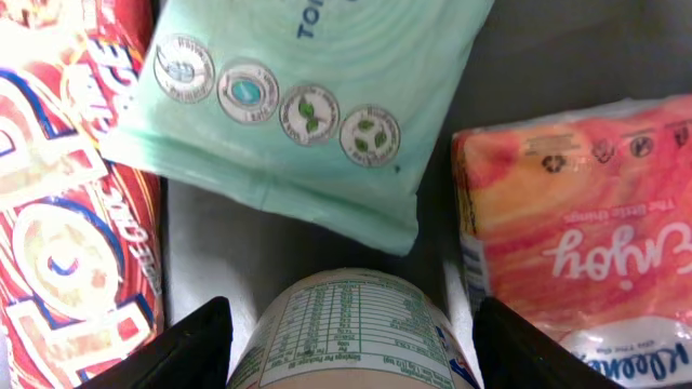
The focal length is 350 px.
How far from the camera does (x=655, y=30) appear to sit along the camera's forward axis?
0.09 metres

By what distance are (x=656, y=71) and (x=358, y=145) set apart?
0.280 feet

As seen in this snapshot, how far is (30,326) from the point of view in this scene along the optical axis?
97mm

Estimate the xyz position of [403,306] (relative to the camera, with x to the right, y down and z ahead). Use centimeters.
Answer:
(1.4, 2.7, 8.7)

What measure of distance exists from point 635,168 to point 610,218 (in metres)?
0.01

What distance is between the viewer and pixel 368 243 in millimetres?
96

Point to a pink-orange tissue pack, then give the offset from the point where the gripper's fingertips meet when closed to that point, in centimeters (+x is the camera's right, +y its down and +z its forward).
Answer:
(572, 226), offset (5.2, -2.7, -1.5)

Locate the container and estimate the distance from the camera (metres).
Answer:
[351,331], 0.074 metres

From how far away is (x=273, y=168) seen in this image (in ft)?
0.29

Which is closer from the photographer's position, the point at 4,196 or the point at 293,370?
the point at 293,370

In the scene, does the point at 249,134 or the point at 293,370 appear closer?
the point at 293,370

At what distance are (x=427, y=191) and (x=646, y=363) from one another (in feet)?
0.22

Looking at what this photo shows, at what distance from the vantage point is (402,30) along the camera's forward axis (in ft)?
0.26

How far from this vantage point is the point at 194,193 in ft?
0.35

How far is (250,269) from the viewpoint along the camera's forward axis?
11.3cm

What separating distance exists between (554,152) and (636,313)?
0.04 m

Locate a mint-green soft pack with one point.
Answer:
(303, 108)

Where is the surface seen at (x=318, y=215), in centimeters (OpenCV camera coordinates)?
(-0.8, 0.5, 9.4)

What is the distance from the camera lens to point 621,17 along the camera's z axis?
9.3cm

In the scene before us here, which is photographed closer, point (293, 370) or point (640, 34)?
point (293, 370)
